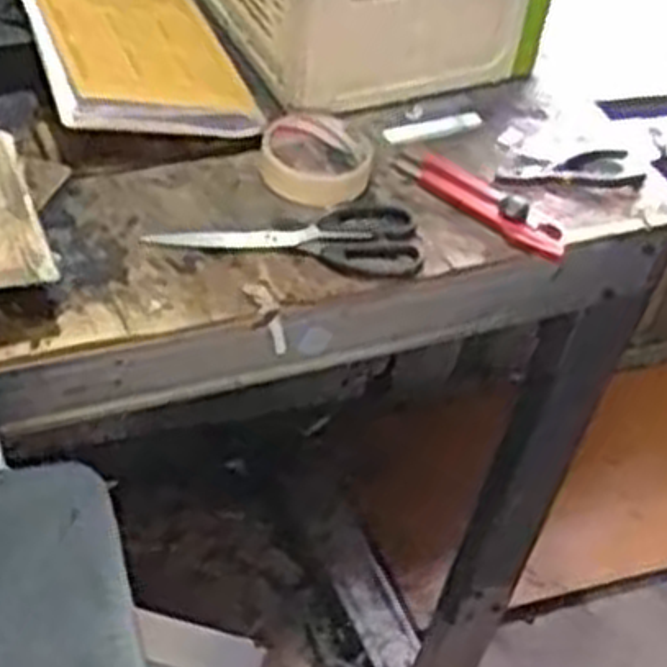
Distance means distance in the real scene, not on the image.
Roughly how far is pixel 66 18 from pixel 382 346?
0.331 meters

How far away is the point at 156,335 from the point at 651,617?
3.529ft

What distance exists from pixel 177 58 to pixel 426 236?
23.1 cm

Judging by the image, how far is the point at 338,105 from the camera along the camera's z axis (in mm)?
943

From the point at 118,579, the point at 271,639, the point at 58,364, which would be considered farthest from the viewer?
the point at 271,639

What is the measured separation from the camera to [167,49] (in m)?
0.954

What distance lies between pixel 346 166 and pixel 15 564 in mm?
436

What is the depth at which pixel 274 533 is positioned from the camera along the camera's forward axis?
1629 mm

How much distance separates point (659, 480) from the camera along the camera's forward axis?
1823mm

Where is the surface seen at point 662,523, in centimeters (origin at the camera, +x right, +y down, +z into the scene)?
(45.5, 26.4, 176.1)

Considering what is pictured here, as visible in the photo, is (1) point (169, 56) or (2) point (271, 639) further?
(2) point (271, 639)

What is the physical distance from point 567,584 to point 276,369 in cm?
90.3

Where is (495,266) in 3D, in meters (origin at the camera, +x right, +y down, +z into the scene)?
(0.112, -0.046, 0.888)

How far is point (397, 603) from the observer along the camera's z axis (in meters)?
1.577

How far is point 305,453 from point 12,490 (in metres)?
1.064

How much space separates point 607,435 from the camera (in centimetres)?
185.3

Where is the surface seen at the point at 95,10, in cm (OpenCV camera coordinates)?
(-17.7, -23.9, 95.2)

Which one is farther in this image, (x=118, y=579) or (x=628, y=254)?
(x=628, y=254)

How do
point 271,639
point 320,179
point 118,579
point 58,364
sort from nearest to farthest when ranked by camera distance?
point 118,579 < point 58,364 < point 320,179 < point 271,639

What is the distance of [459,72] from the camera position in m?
0.980

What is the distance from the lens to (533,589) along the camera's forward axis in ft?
5.419

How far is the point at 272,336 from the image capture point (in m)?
0.860

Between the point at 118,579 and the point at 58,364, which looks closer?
the point at 118,579
